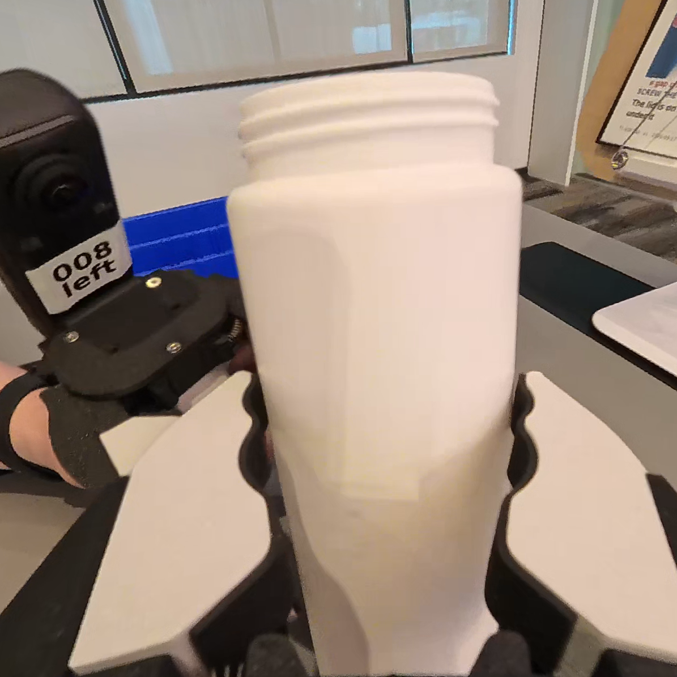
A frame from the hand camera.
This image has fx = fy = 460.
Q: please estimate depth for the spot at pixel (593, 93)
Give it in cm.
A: 35.9 centimetres
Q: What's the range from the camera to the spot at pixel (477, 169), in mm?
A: 91 millimetres
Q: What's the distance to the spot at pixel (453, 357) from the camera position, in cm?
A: 9.7 centimetres
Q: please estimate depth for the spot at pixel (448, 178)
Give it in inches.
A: 3.4 inches
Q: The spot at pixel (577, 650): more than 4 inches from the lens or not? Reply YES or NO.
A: NO
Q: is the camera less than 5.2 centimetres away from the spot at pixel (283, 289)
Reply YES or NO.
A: NO
